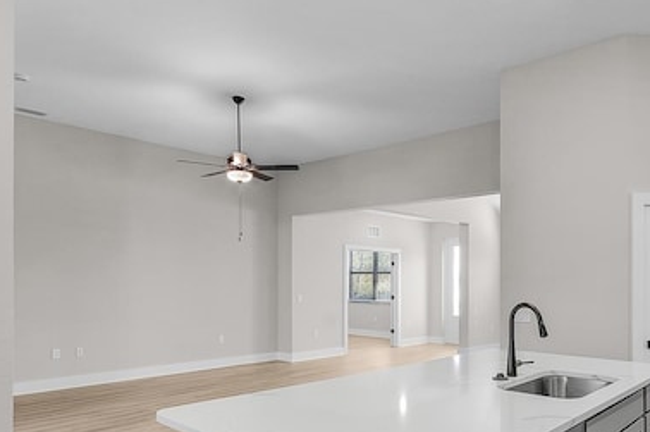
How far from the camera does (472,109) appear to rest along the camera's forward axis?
5925mm

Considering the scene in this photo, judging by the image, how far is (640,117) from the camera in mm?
3998

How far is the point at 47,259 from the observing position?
22.3 feet

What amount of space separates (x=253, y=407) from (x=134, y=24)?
3.32 metres

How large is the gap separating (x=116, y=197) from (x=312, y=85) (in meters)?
3.46

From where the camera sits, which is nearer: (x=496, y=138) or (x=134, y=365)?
(x=496, y=138)

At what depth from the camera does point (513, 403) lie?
75.8 inches

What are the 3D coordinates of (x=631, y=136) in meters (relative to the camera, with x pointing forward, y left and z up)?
(4.01, -2.41, 0.62)

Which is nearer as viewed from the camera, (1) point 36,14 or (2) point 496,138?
(1) point 36,14

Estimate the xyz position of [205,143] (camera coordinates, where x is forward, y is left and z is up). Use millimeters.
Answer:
(7826, 1612, 969)

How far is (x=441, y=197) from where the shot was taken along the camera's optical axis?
6840 millimetres

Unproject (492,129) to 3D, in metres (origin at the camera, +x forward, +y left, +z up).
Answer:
(6.32, -2.03, 1.02)

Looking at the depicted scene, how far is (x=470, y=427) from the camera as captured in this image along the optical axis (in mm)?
1646

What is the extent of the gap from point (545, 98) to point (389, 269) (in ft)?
27.6

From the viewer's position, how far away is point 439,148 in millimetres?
6927

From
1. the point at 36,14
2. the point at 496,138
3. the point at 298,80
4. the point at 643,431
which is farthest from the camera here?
the point at 496,138

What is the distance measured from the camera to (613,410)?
2.07 m

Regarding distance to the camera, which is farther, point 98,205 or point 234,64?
point 98,205

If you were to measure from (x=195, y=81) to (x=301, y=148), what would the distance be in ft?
8.66

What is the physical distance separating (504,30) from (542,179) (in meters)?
1.25

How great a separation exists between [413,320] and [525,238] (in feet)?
23.7

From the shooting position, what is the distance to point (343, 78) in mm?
5215

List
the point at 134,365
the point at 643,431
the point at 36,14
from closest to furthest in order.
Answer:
the point at 643,431, the point at 36,14, the point at 134,365
